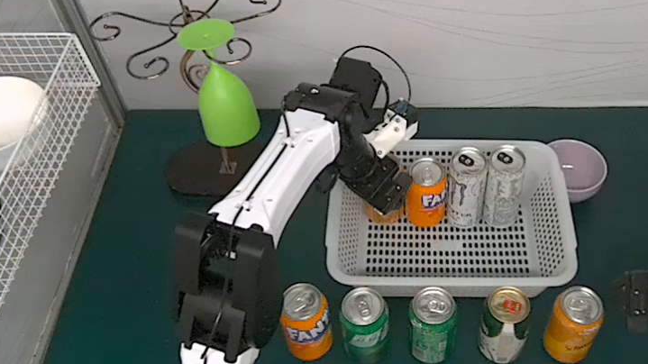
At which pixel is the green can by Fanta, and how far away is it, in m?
(433, 308), 0.863 m
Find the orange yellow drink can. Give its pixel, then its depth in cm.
(576, 315), 87.9 cm
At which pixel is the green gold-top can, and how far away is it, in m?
(503, 336), 0.864 m
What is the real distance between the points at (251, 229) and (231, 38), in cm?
35.7
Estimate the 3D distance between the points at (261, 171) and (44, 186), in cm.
24.5
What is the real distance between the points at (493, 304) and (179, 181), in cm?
58.6
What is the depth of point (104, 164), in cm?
121.2
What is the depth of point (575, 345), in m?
0.89
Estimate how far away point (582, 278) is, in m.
0.90
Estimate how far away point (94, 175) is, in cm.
118.3
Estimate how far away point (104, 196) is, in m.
1.12
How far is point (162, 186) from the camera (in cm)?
113.3
